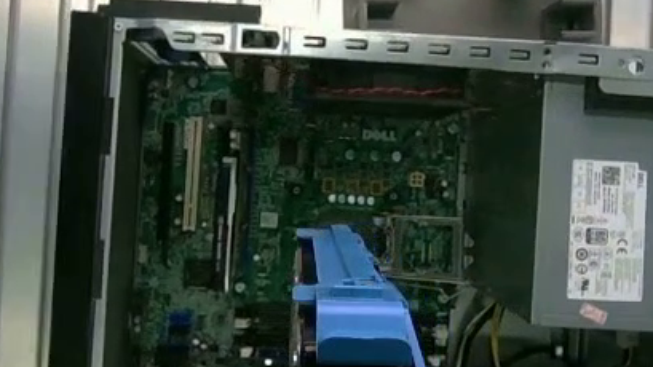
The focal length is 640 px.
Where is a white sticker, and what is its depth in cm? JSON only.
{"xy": [609, 189], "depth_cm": 35.1}
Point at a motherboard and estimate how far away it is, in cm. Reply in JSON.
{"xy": [262, 152], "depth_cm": 48.9}
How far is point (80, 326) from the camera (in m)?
0.329
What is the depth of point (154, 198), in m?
0.486
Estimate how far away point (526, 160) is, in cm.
37.2
